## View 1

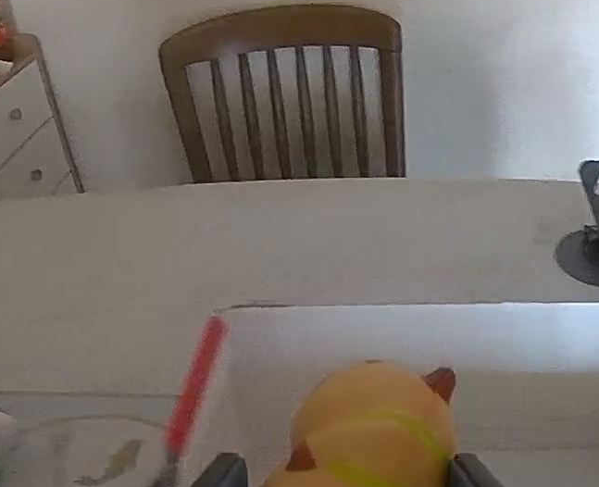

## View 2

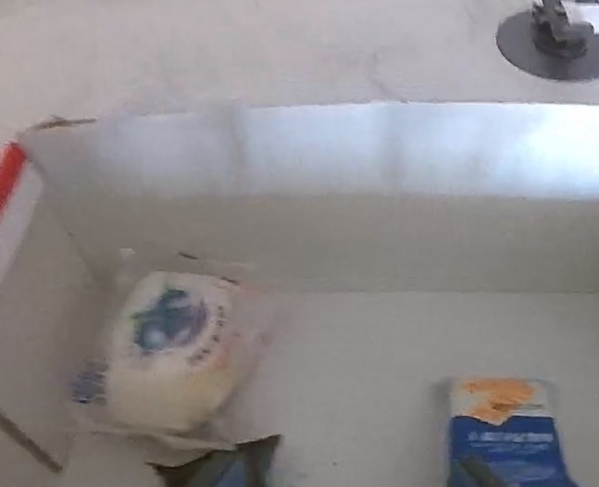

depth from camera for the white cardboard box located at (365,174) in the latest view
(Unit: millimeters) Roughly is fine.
264 millimetres
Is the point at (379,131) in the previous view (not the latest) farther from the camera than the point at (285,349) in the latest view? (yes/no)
yes
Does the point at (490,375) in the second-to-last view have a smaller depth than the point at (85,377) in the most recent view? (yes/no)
no
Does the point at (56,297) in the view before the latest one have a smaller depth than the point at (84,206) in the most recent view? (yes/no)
no
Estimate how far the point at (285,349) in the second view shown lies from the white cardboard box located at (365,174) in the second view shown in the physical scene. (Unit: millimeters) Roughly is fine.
91 millimetres
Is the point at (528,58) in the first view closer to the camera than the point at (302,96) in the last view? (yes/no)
no
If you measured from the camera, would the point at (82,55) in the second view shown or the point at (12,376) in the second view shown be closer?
the point at (12,376) in the second view shown
